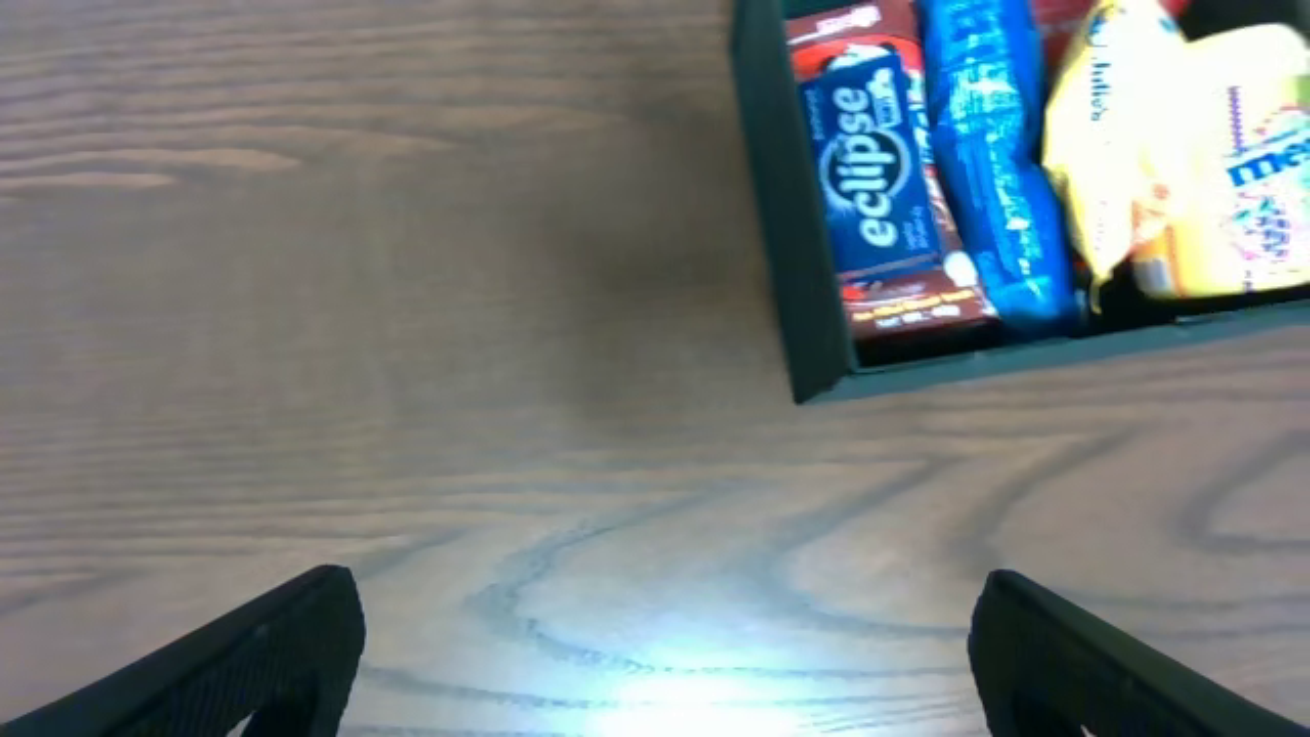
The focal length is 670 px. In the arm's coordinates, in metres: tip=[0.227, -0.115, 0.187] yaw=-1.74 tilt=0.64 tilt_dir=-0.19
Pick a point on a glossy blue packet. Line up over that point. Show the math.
Glossy blue packet: at (979, 31)
Where the gripper would land: (651, 530)
Offset right in the picture: about 0.125 m
Offset up in the picture: about 0.191 m
Picture right, in the arm's axes = (cos(yaw), sin(yaw)) = (cos(-1.74), sin(-1.74)) = (-0.168, -0.986)
Picture up, in the arm's axes = (-sin(yaw), cos(yaw)) = (0.986, -0.168)
Move = offset right * picture right + offset up * picture up = 0.125 * (-0.168, -0.986) + 0.191 * (0.986, -0.168) = (0.167, -0.155) m
New position = tip + move = (0.227, -0.115) + (0.167, -0.155) = (0.394, -0.270) m
Distance to move = sqrt(0.167^2 + (-0.155)^2) = 0.228 m
Lined up already (within 0.02 m)? 0.228 >= 0.02, so no
